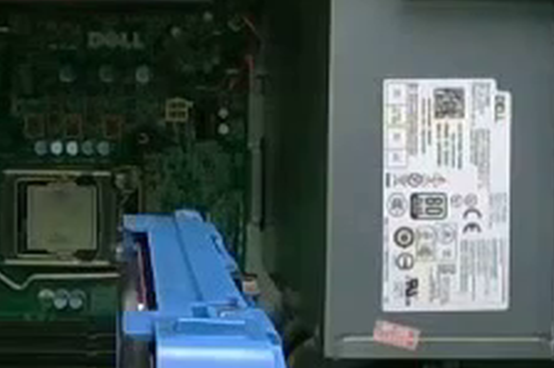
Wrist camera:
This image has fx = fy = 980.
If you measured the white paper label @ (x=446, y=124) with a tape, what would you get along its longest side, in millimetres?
76 mm
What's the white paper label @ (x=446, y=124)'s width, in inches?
1.6 in
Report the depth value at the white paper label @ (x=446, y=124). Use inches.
12.6 in
